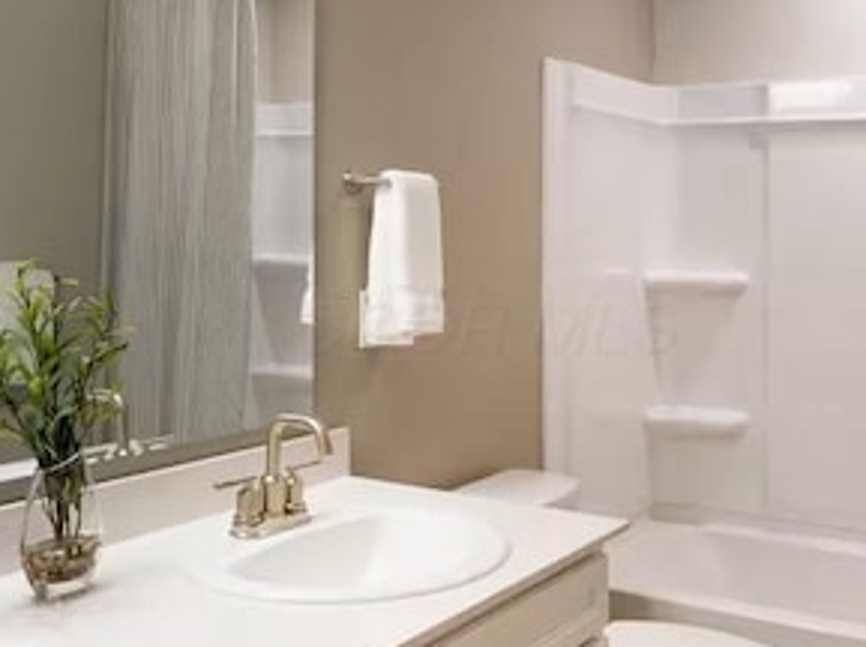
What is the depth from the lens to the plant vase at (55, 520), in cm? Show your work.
Edge pixels: (48, 466), (70, 594)
Actual size across the line of sight ≈ 17.6 cm
Size in the image = √((70 - 48)² + (594 - 466)²) = 130 px
Focal length ≈ 1100 px
Distance from the camera = focal length × actual size / size in the image = 1100 × 17.6 / 130 = 148.9 cm
